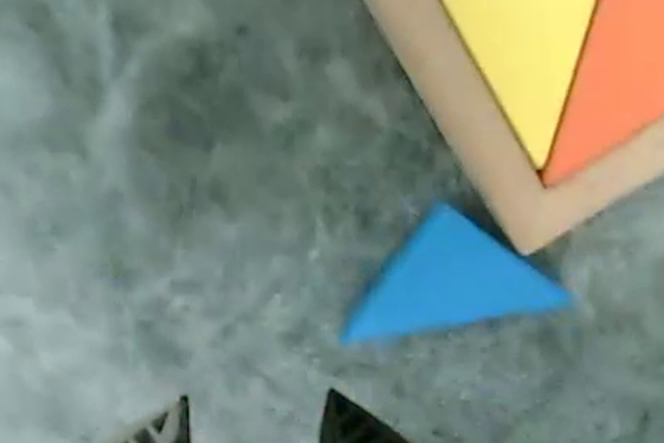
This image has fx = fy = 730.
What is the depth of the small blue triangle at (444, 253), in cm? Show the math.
True span ≈ 2.4 cm
Endpoints: (436, 205), (457, 325)
Span in the image = √((457 - 436)² + (325 - 205)²) = 122 px
Distance from the camera = focal length · true span / span in the image = 730 · 2.4 / 122 = 14.4 cm
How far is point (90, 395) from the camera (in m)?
0.17
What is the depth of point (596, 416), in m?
0.16
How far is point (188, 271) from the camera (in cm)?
15.7
